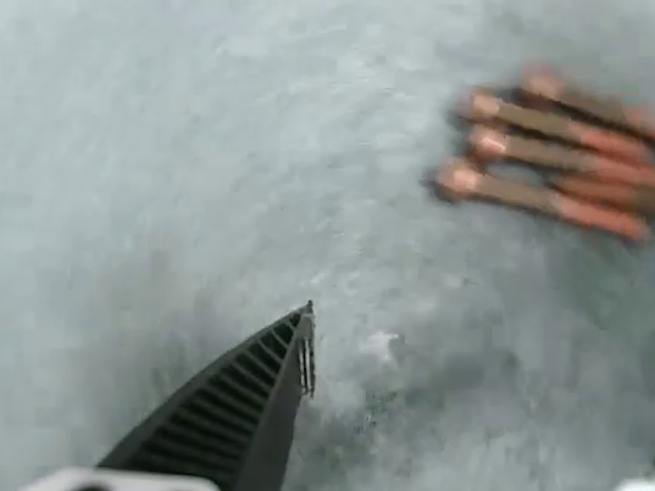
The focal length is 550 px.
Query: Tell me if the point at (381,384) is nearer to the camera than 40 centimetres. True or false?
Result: True
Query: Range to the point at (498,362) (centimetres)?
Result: Roughly 19.3 centimetres
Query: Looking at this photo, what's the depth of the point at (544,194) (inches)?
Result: Roughly 8.1 inches
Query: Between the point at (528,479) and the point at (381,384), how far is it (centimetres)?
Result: Roughly 5.7 centimetres
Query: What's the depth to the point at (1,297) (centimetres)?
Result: Roughly 30.1 centimetres
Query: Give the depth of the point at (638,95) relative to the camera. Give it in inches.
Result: Roughly 8.4 inches
